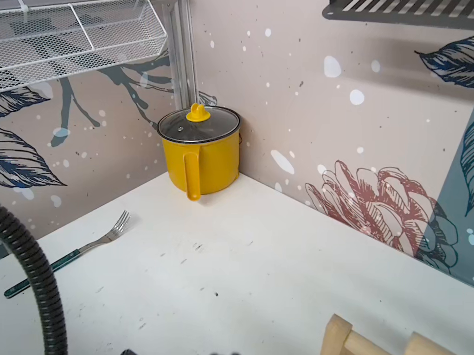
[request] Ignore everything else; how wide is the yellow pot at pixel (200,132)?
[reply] approximately 15.0 cm
